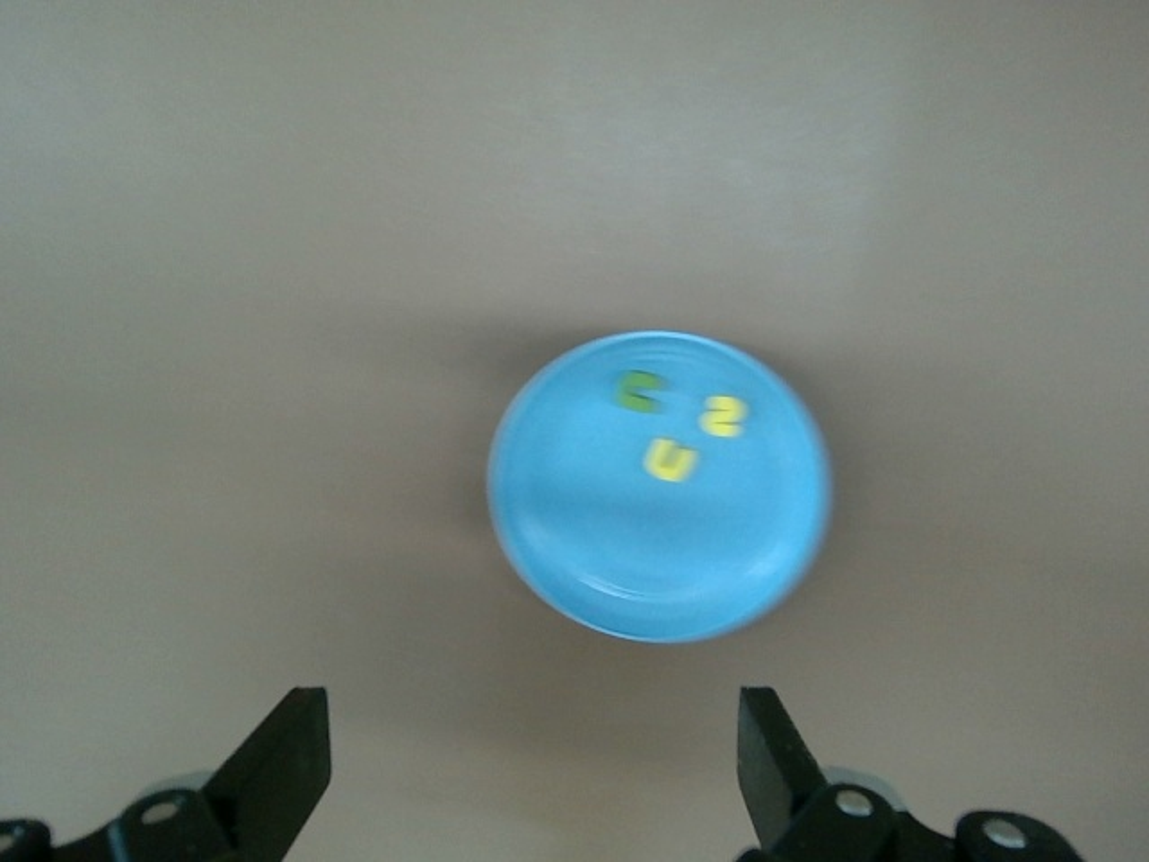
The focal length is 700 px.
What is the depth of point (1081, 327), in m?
0.391
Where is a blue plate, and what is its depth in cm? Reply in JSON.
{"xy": [659, 474], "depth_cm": 43.1}
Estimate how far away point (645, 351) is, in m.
0.406
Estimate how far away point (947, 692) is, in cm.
46.0
